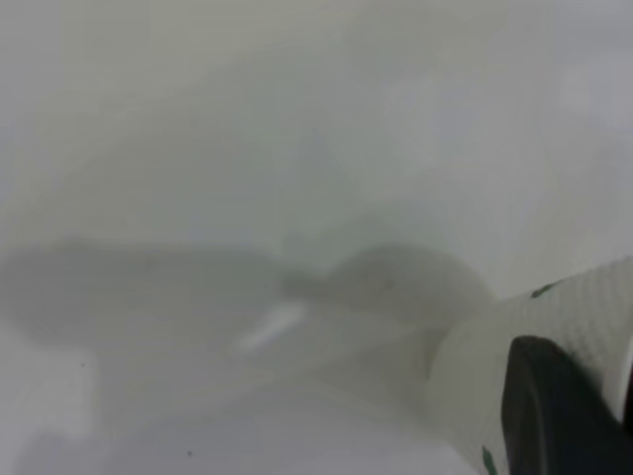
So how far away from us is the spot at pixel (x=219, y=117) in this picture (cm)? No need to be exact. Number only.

24

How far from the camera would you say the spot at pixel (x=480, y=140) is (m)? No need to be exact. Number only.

0.27

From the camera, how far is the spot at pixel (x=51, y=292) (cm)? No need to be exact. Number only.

21

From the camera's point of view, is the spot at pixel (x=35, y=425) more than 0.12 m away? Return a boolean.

True

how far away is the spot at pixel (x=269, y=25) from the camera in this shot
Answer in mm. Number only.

251

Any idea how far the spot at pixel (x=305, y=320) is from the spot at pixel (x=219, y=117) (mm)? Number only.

87

